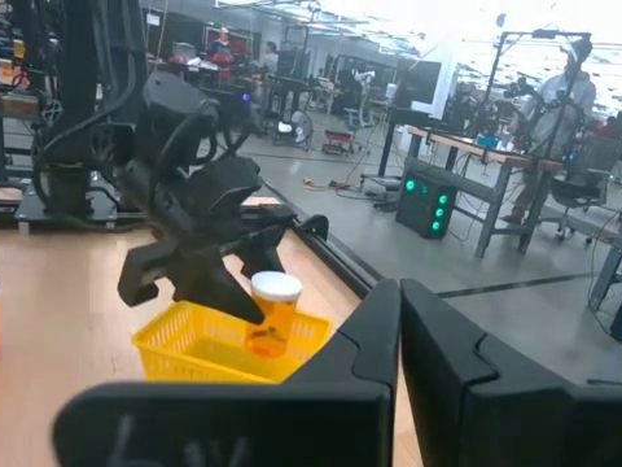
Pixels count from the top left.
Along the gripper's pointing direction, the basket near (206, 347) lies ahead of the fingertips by 27 cm.
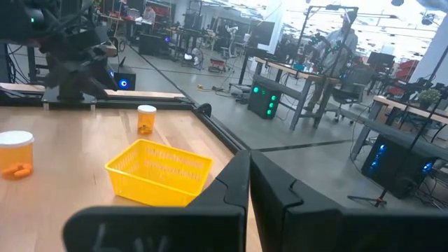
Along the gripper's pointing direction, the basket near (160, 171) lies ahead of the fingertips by 28 cm.
